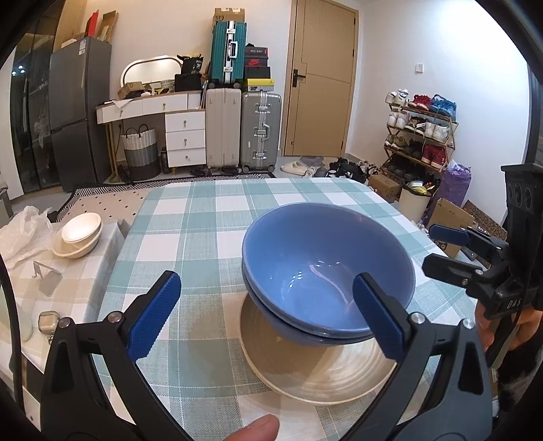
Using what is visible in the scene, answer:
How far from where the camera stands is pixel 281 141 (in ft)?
9.207

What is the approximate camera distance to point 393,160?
2068 mm

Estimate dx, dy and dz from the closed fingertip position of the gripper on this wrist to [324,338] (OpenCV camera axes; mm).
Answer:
(47, 65, 7)

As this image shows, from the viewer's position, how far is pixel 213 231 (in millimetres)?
458

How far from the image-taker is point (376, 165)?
99.16 inches

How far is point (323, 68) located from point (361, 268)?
9.804ft

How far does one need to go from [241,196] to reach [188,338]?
1.456ft

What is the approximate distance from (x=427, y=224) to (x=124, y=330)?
2.065 meters

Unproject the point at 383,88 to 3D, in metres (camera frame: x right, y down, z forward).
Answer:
(1.568, -1.649, 2.075)

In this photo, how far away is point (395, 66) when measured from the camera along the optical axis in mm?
1755

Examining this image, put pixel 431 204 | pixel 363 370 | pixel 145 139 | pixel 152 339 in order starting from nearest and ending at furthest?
pixel 152 339
pixel 363 370
pixel 431 204
pixel 145 139

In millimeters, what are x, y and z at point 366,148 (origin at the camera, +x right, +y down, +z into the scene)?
(1473, -937, 2686)

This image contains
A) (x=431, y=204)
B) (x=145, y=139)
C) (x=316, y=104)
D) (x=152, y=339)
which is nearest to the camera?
(x=152, y=339)

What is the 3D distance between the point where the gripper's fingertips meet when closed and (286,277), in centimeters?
13.4

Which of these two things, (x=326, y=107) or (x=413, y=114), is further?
(x=326, y=107)

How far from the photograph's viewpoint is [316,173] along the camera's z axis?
2.206 metres

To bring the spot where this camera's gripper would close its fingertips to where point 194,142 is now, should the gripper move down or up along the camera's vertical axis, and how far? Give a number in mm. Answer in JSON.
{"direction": "up", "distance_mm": 742}

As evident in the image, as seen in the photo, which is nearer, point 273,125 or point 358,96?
point 273,125

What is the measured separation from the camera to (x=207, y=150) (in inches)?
79.83

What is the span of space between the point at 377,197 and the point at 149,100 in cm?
203.7

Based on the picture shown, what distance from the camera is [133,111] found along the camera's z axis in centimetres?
155.5

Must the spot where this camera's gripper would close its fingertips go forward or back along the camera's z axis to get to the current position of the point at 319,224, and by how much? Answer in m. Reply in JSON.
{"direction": "forward", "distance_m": 0.146}

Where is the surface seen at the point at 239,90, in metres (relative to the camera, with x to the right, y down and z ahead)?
(-0.258, -1.202, 1.784)

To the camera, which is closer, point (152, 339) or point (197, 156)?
point (152, 339)

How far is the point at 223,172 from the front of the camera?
7.156 ft

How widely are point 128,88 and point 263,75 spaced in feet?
4.673
